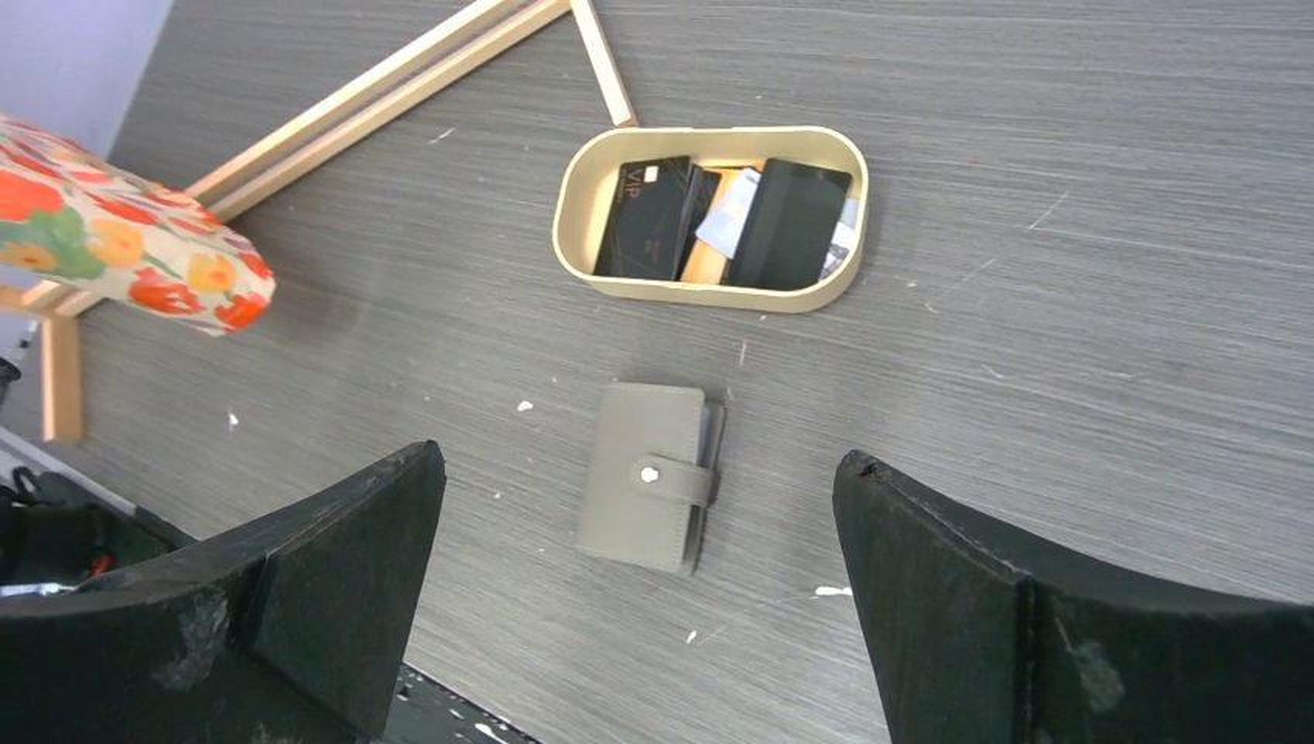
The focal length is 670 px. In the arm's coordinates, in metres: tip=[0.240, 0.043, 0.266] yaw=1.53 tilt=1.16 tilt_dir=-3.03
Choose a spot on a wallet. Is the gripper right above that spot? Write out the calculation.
Wallet: pixel (650, 484)
Going straight down, the gripper lands at: (789, 520)
Offset right in the picture: about -0.074 m
Offset up in the picture: about 0.021 m
Picture right, in the arm's axes = (cos(yaw), sin(yaw)) = (cos(1.53), sin(1.53)) = (0.041, 0.999)
Picture up, in the arm's axes = (-sin(yaw), cos(yaw)) = (-0.999, 0.041)
Move = offset right * picture right + offset up * picture up = -0.074 * (0.041, 0.999) + 0.021 * (-0.999, 0.041) = (-0.024, -0.073) m
Goal = tip + move = (0.240, 0.043) + (-0.024, -0.073) = (0.216, -0.030) m
Distance to move = sqrt((-0.024)^2 + (-0.073)^2) = 0.077 m
Lined up (within 0.02 m)? 0.077 >= 0.02, so no
